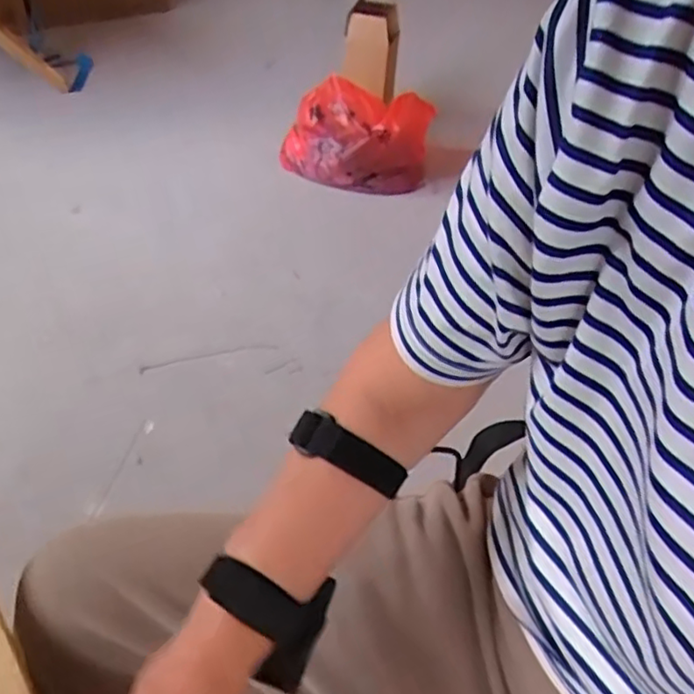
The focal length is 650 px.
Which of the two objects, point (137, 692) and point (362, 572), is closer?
point (137, 692)

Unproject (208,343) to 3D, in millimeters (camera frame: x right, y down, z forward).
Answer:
(-280, -6, 1317)

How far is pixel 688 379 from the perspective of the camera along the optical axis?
217 mm

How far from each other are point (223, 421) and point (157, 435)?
12.6cm

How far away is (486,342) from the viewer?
315 millimetres

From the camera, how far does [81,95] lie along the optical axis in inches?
79.94

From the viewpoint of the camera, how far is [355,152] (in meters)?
1.662

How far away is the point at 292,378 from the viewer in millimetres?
1315

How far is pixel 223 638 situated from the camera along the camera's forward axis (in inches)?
12.94

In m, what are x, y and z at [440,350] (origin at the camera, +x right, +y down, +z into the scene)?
(0.048, 0.002, 0.333)

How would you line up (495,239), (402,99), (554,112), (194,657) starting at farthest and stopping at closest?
(402,99) > (194,657) > (495,239) > (554,112)

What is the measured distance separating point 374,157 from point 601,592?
5.009ft

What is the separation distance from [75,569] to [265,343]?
89.8 cm

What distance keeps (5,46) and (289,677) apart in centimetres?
249.8

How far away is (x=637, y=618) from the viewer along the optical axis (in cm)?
26.5

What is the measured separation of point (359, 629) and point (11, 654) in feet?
0.736

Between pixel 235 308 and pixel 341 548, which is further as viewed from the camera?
pixel 235 308

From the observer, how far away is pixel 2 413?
1186 millimetres

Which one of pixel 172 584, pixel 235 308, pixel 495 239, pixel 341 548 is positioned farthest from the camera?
pixel 235 308

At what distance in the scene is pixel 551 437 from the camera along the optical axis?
302mm

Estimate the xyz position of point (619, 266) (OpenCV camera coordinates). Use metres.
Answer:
(0.106, -0.031, 0.252)

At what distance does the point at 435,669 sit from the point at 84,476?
907 millimetres
